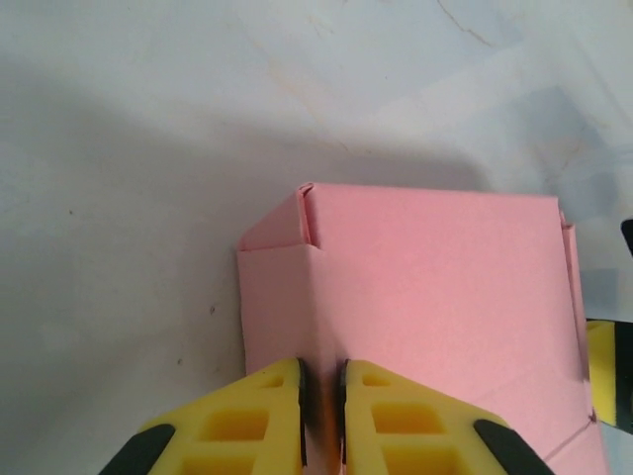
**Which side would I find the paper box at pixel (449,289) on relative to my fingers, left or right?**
Right

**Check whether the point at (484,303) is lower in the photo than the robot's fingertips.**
No

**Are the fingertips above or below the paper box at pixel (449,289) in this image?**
Below

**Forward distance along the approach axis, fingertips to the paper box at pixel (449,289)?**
30 millimetres

